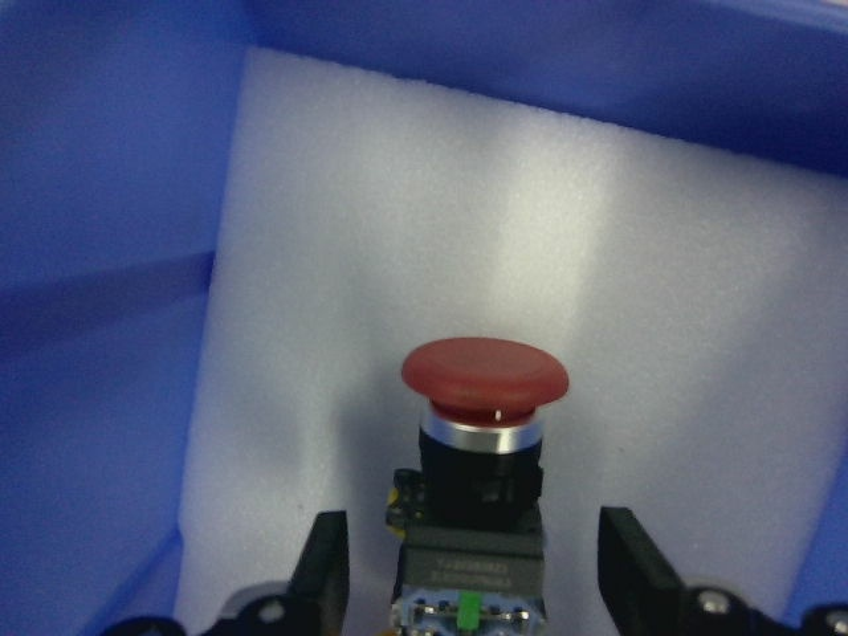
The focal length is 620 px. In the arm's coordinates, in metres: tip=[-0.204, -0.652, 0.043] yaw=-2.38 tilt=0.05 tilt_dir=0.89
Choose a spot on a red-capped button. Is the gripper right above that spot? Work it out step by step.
Red-capped button: pixel (481, 380)
Where the gripper would land: (472, 539)
Offset right in the image ≈ 0.002 m
Offset up in the image ≈ 0.046 m
Image right, in the arm's axes = (cos(yaw), sin(yaw)) = (cos(-2.38), sin(-2.38)) = (-0.724, -0.690)
Image up, in the arm's axes = (-sin(yaw), cos(yaw)) = (0.690, -0.724)
Move = offset right × image right + offset up × image up = 0.002 × (-0.724, -0.690) + 0.046 × (0.690, -0.724) = (0.030, -0.035) m
New position = tip + move = (-0.204, -0.652) + (0.030, -0.035) = (-0.174, -0.687) m
Distance to move = √(0.030² + (-0.035)²) = 0.046 m
Lined up (within 0.02 m)? 0.046 ≥ 0.02, so no
